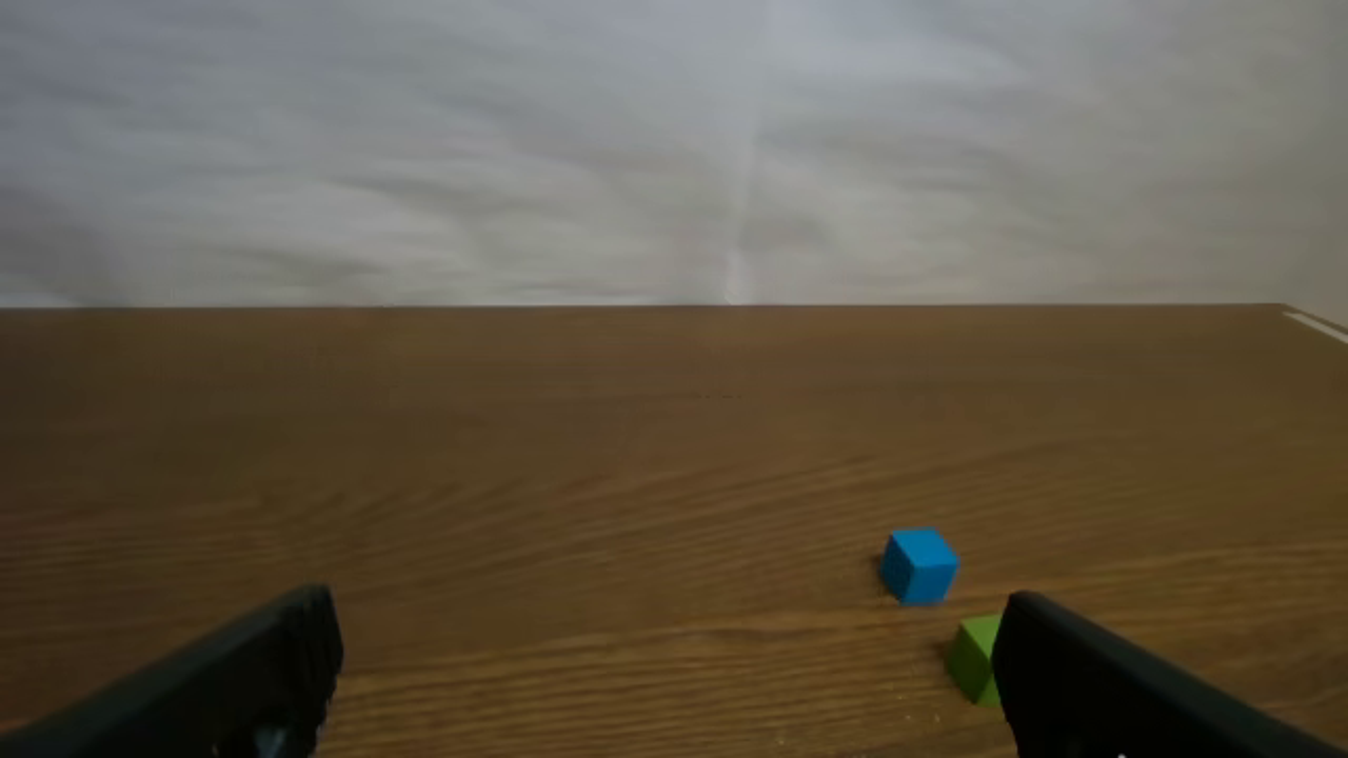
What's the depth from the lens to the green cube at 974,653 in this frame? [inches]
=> about 12.2 in
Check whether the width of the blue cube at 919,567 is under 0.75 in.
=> no
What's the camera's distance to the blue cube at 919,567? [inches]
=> about 13.7 in
